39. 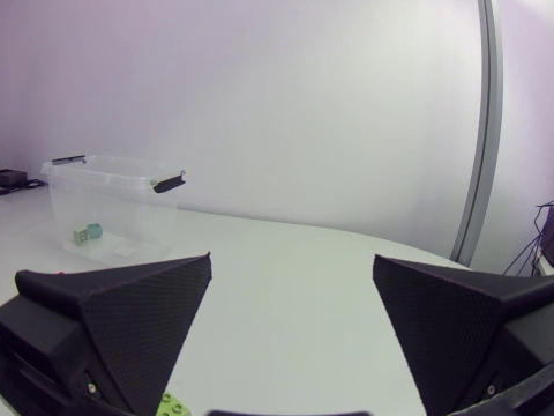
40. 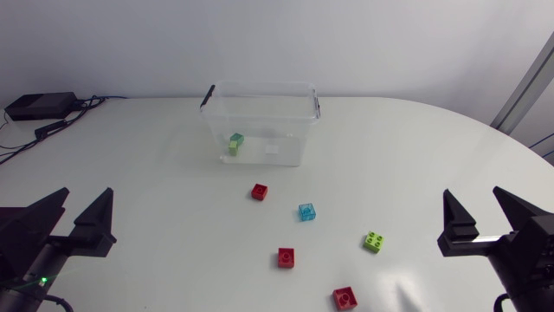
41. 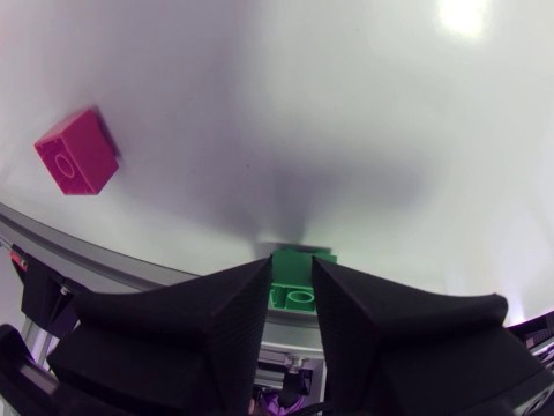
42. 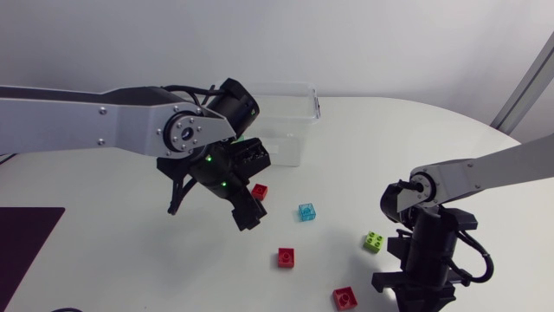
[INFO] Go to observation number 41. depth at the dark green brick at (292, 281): 11.2 centimeters.
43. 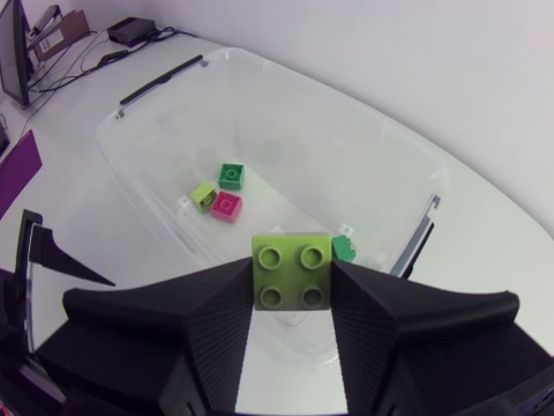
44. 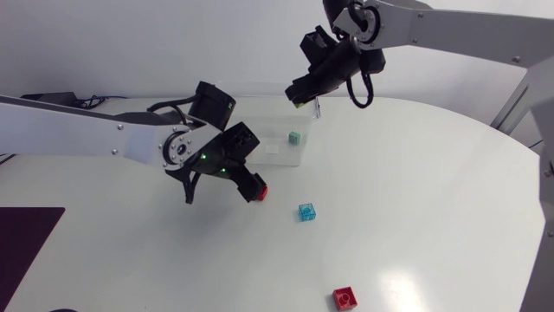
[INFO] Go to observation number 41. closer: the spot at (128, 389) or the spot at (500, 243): The spot at (128, 389).
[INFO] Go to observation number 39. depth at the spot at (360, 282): 48.8 centimeters.
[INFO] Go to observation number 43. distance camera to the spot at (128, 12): 77.1 centimeters.
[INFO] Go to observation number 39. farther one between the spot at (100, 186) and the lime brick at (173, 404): The spot at (100, 186).
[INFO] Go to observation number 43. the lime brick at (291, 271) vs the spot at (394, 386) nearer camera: The spot at (394, 386).
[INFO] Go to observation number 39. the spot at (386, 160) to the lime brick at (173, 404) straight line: 81.2 centimeters.
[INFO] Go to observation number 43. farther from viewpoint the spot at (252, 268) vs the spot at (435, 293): The spot at (252, 268).
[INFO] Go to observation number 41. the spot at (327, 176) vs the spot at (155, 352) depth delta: 5.8 centimeters.
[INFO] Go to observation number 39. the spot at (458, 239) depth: 62.2 centimeters.
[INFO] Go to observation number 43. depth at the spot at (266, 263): 10.0 centimeters.
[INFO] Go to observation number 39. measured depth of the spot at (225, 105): 73.0 centimeters.
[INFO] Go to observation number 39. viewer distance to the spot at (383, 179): 78.9 centimeters.
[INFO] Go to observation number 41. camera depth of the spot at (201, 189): 11.3 centimeters.
